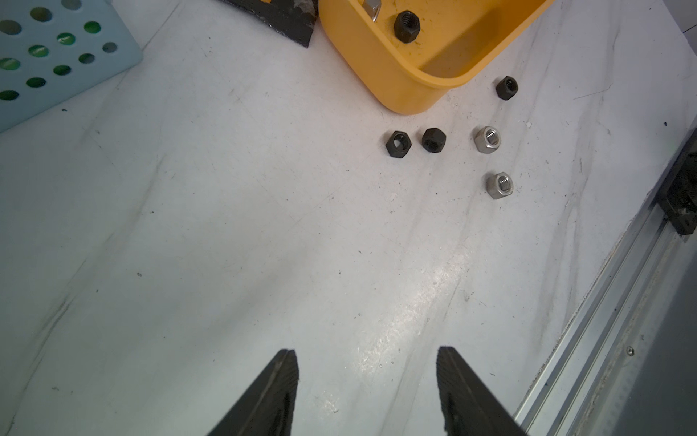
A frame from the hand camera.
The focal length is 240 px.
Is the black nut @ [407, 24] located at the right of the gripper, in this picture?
yes
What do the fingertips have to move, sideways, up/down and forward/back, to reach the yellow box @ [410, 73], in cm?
Estimate: 3.9cm to the right, 9.5cm up and 14.1cm forward.
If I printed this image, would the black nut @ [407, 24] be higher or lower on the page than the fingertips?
The black nut @ [407, 24] is higher in the image.
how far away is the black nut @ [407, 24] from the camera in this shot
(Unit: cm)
It's roughly 25.1cm from the lens.
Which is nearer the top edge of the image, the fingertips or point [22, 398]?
The fingertips are closer to the top edge than point [22, 398].
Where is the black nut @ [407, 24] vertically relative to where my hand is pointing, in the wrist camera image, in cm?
About 14.0cm up.
